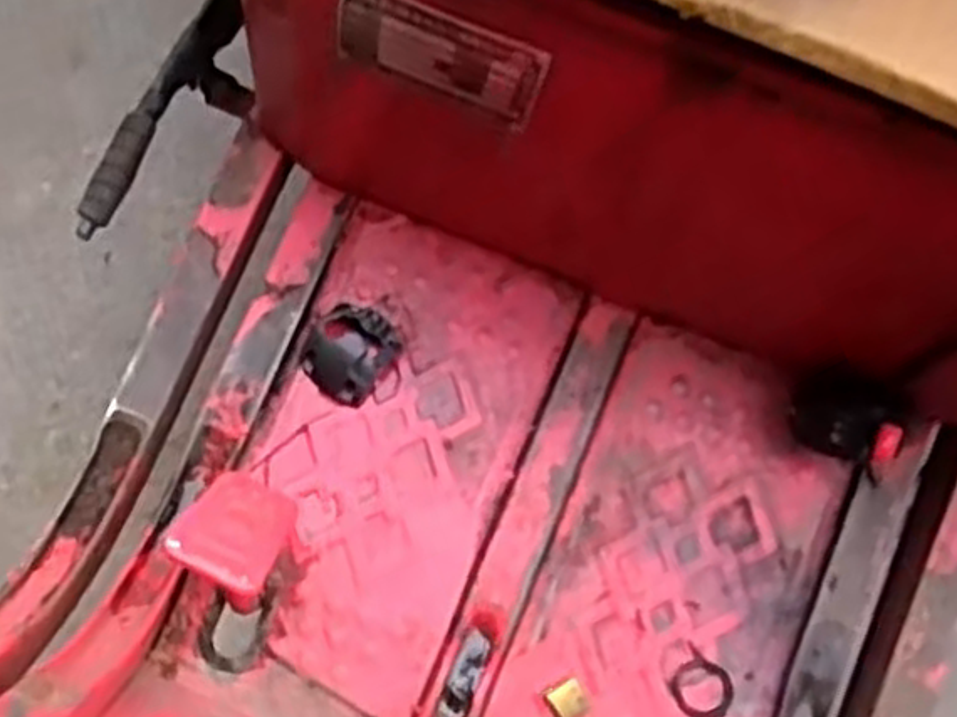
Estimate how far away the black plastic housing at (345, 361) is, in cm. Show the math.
Edge pixels: (383, 312), (318, 391)
True span ~ 7.2 cm
Apparent span = sqrt((383 - 318)**2 + (391 - 312)**2) = 102 px
Focal length ~ 1170 px
Distance from the camera = focal length * true span / apparent span = 1170 * 7.2 / 102 = 82.6 cm
